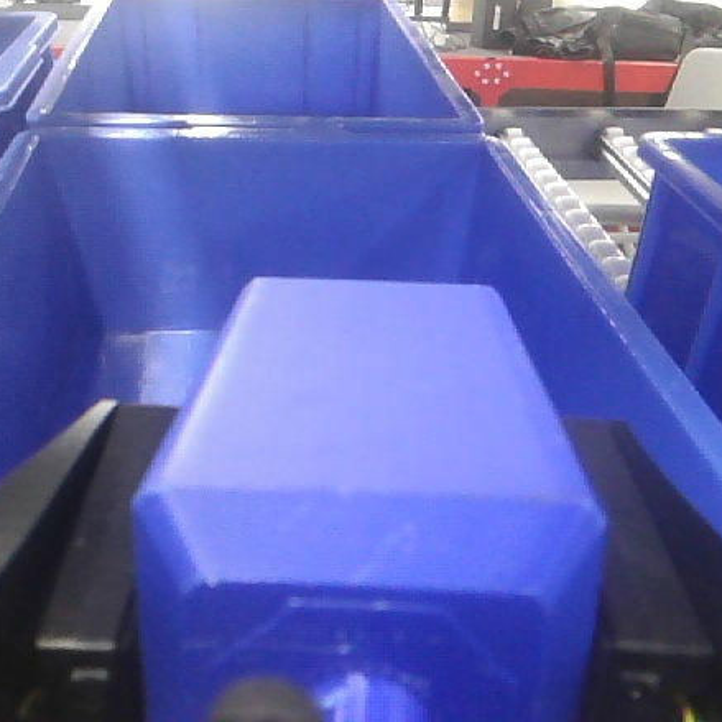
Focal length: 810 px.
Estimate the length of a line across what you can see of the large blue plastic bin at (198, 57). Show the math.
True size ≈ 33.5 cm
Edges: (64, 56), (440, 60)
Size in the image = √((440 − 64)² + (60 − 56)²) = 376 px
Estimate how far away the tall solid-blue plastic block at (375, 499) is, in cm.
7.3
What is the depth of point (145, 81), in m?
0.95
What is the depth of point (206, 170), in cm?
59.1
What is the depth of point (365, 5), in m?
0.95
